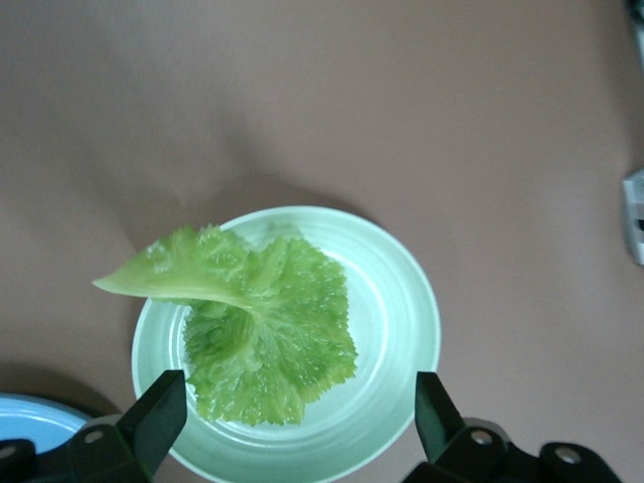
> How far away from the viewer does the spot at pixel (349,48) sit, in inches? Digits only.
10
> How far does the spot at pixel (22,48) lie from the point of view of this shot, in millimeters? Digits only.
208
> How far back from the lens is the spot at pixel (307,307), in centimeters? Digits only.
26
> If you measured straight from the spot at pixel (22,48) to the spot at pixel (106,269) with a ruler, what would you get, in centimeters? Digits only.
13
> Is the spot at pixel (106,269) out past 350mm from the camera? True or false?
false
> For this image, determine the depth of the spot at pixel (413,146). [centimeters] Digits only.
27
